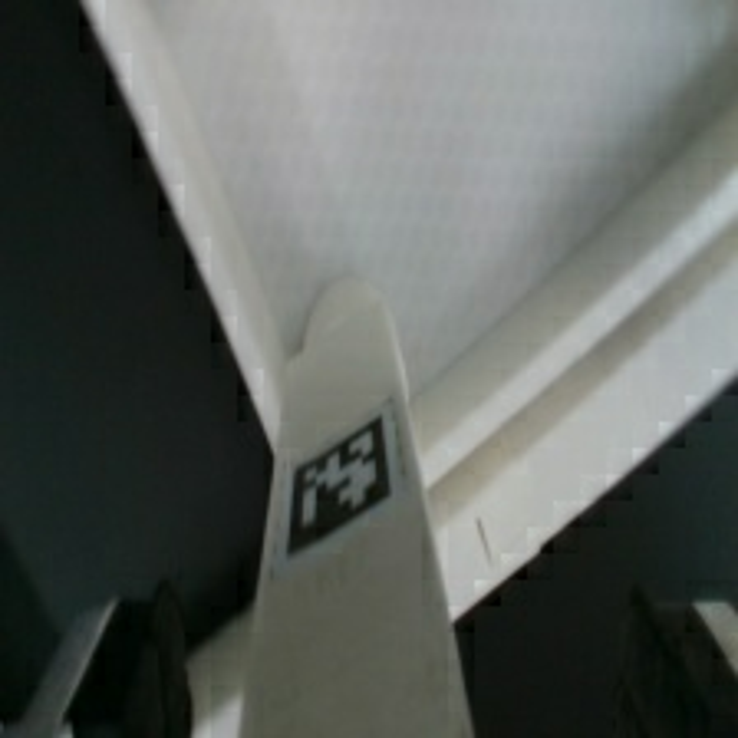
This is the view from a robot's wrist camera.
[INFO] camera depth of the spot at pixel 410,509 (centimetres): 9.8
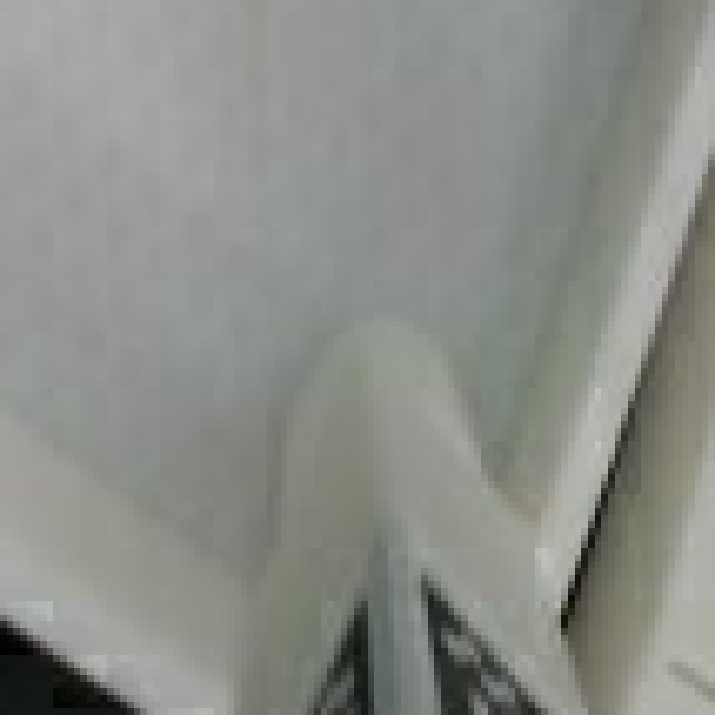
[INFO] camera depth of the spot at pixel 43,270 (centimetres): 17.3
